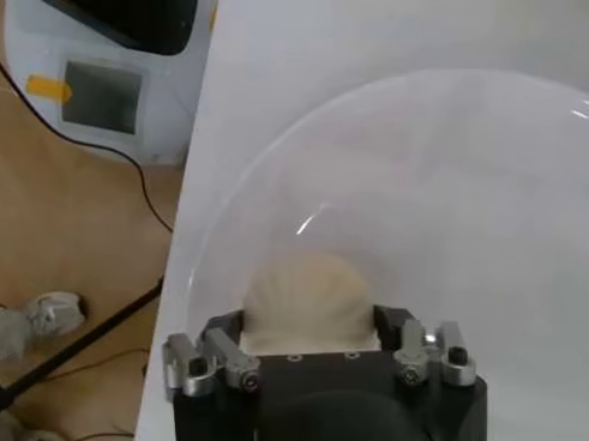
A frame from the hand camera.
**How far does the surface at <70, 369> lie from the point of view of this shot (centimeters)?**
The depth is 100.0cm.

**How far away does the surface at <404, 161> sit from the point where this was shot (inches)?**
Around 9.4in.

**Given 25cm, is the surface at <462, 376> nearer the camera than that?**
Yes.

